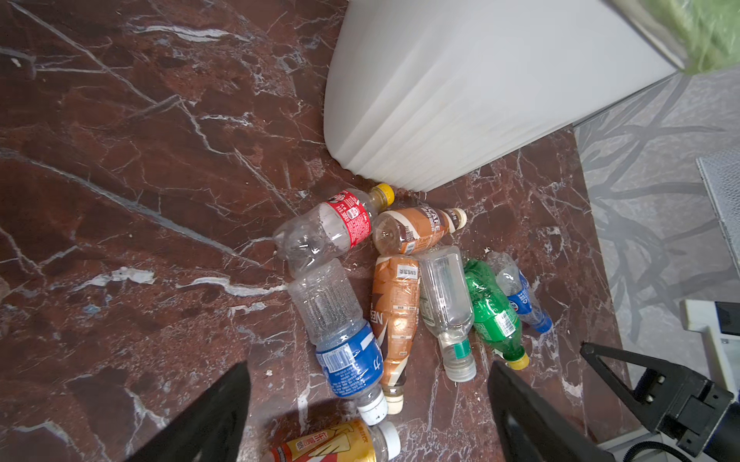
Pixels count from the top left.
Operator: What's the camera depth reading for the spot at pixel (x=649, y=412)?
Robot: 9.9 in.
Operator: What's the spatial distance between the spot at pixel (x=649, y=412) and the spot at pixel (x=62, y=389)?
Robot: 20.6 in.
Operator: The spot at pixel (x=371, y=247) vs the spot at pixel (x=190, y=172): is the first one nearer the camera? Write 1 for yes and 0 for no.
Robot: 0
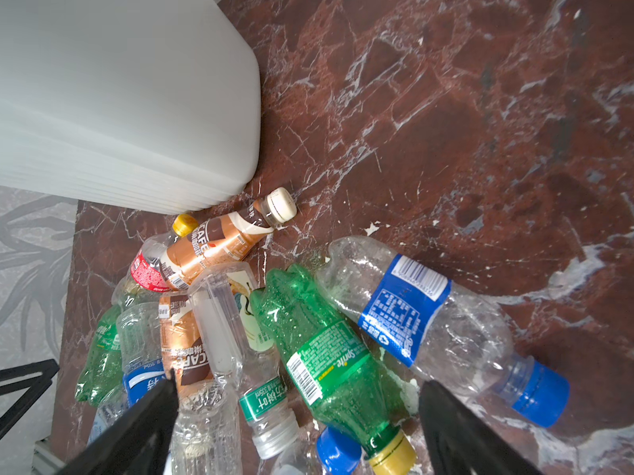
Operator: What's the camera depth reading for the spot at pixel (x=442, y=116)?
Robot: 9.2 in.
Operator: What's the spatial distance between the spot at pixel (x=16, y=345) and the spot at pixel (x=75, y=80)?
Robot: 27.5 in.
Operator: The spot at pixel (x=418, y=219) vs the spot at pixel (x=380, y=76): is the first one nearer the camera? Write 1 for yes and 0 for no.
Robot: 1
